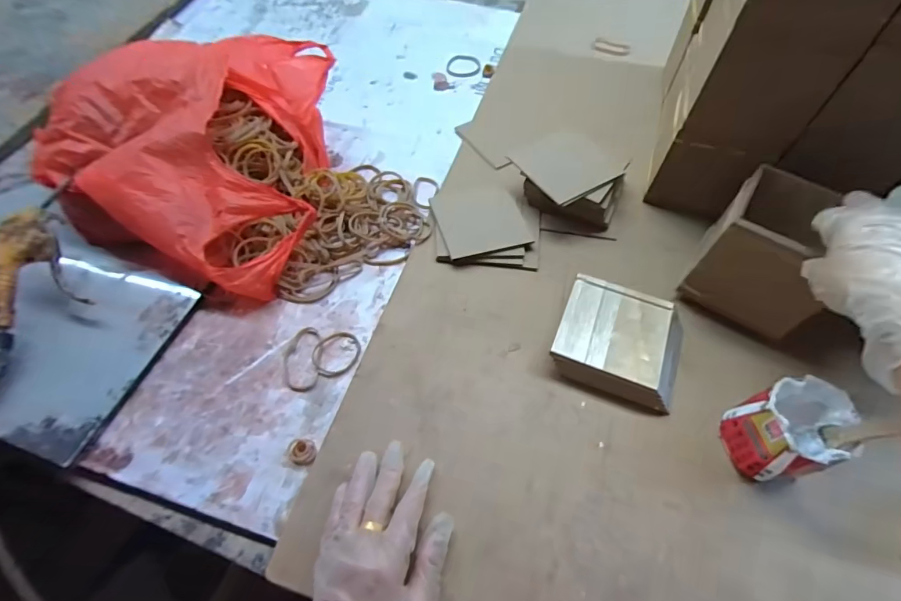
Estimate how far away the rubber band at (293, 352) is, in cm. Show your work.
Edges: (304, 327), (298, 393)
True span ≈ 6.9 cm
Apparent span = sqrt((304 - 298)^2 + (393 - 327)^2) = 66 px
Focal length ≈ 430 px
Distance = focal length * true span / apparent span = 430 * 6.9 / 66 = 45.0 cm
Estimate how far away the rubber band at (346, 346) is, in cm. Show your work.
Edges: (311, 354), (361, 354)
True span ≈ 5.3 cm
Apparent span = 361 - 311 = 50 px
Distance = focal length * true span / apparent span = 430 * 5.3 / 50 = 45.6 cm
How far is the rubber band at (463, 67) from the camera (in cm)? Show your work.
Edges: (446, 66), (481, 66)
True span ≈ 6.2 cm
Apparent span = 481 - 446 = 35 px
Distance = focal length * true span / apparent span = 430 * 6.2 / 35 = 76.2 cm
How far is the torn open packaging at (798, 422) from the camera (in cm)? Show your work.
Edges: (719, 424), (860, 423)
True span ≈ 12.5 cm
Apparent span = sqrt((860 - 719)^2 + (424 - 423)^2) = 141 px
Distance = focal length * true span / apparent span = 430 * 12.5 / 141 = 38.1 cm
